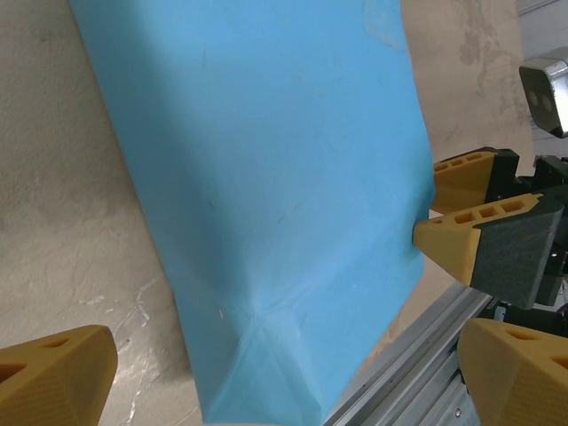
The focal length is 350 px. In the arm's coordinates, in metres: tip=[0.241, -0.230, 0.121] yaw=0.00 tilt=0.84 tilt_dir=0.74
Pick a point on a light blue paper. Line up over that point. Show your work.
Light blue paper: at (267, 117)
Spot straight below the gripper: (150, 288)
Offset right in the image ≈ 0.016 m
Offset up in the image ≈ 0.072 m
Image right, in the arm's axes = (cos(yaw), sin(yaw)) = (cos(0.00), sin(0.00)) = (1.000, 0.000)
Image up, in the arm's axes = (-sin(yaw), cos(yaw)) = (0.000, 1.000)
Move = offset right · image right + offset up · image up = 0.016 · (1.000, 0.000) + 0.072 · (0.000, 1.000) = (0.016, 0.072) m
Target = tip + move = (0.241, -0.230) + (0.016, 0.072) = (0.257, -0.158) m
Distance to move = √(0.016² + 0.072²) = 0.074 m
Lined up already (within 0.02 m)? 0.074 ≥ 0.02, so no
